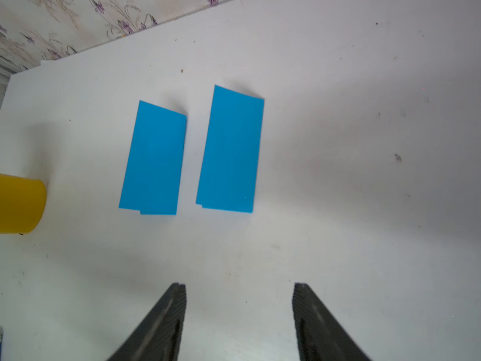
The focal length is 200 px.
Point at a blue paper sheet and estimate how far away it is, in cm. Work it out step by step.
Location: (226, 188)
Edges: (223, 209), (241, 93)
Size in the image = sqrt((241 - 223)**2 + (209 - 93)**2) = 117 px
Real size ~ 11.6 cm
Distance from the camera = focal length * real size / size in the image = 200 * 11.6 / 117 = 19.8 cm
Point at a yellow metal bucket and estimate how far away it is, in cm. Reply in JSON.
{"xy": [10, 207], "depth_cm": 31.3}
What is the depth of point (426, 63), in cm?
18.1
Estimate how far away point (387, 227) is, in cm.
16.7
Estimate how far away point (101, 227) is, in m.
0.287
